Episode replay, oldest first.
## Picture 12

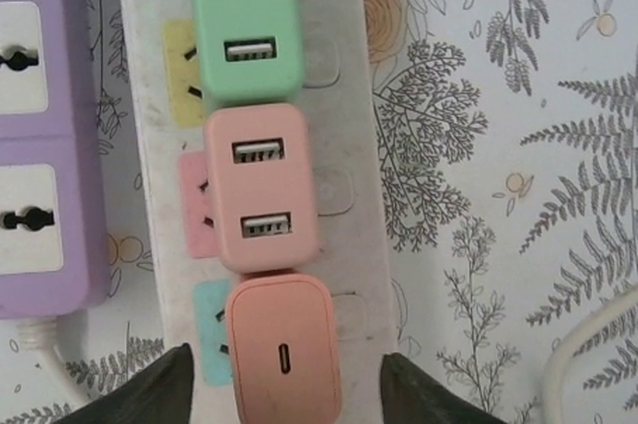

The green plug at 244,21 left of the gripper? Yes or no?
Yes.
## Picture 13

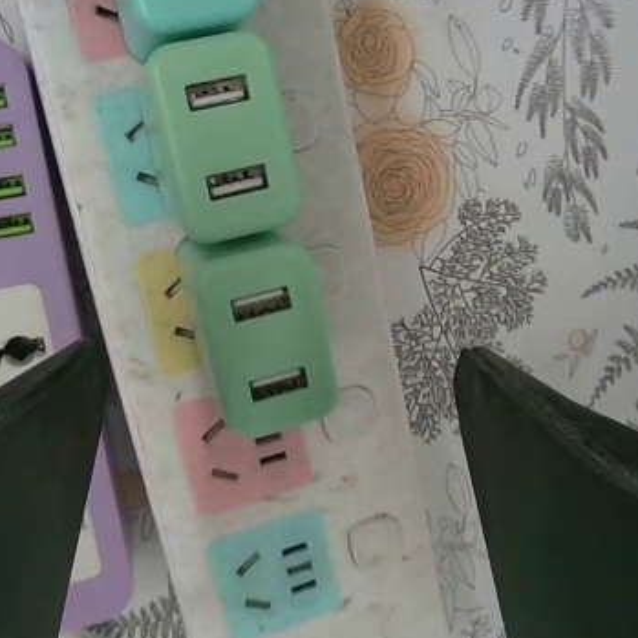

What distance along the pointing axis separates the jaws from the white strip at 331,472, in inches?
0.3 inches.
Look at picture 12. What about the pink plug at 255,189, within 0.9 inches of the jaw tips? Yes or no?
No.
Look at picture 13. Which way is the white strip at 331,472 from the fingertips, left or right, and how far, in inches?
0.6 inches to the right.
